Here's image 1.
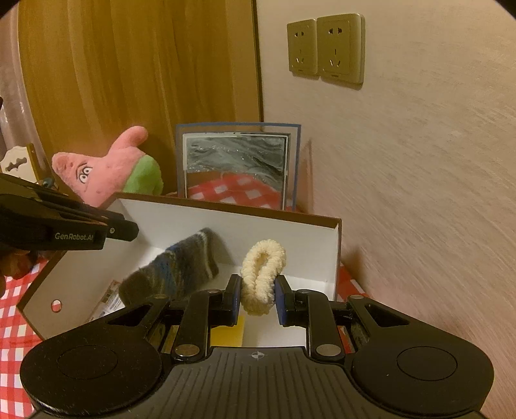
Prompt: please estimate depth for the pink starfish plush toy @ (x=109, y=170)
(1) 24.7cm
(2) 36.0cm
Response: (2) 36.0cm

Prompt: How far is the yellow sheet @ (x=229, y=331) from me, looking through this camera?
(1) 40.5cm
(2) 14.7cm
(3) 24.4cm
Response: (3) 24.4cm

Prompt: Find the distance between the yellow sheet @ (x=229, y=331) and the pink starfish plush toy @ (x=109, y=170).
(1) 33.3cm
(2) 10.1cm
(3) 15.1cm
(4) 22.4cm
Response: (1) 33.3cm

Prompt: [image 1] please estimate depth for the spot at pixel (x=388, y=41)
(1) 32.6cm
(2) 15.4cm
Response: (2) 15.4cm

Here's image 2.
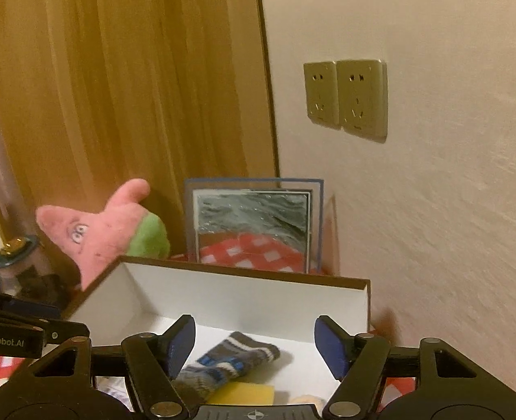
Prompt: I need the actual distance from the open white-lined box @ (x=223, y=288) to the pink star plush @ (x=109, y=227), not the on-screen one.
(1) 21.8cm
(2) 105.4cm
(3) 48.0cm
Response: (1) 21.8cm

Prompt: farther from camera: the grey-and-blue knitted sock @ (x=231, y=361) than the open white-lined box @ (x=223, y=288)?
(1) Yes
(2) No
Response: (2) No

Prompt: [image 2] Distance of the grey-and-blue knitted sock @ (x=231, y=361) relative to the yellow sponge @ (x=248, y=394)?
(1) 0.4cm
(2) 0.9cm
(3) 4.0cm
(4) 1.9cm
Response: (3) 4.0cm

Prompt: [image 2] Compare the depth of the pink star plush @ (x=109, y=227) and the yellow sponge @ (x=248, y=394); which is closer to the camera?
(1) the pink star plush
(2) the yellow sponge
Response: (2) the yellow sponge

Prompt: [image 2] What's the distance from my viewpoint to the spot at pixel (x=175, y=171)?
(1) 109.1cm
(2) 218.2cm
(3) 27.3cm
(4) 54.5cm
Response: (4) 54.5cm

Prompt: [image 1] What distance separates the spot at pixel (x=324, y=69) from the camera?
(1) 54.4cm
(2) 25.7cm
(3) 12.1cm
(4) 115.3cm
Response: (2) 25.7cm

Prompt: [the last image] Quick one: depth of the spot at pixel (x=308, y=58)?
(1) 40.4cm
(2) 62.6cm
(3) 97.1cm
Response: (1) 40.4cm

